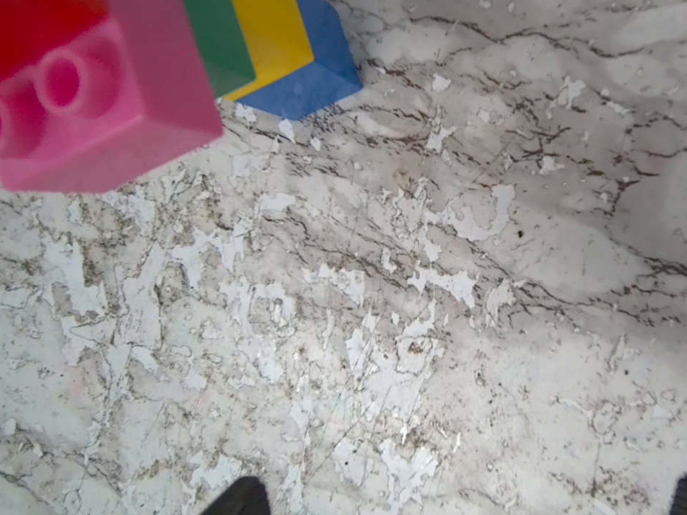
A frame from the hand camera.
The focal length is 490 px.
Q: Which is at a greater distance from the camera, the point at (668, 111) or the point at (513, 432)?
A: The point at (513, 432).
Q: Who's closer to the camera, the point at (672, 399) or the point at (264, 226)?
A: The point at (672, 399).
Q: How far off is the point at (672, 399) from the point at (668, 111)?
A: 9.5 centimetres.
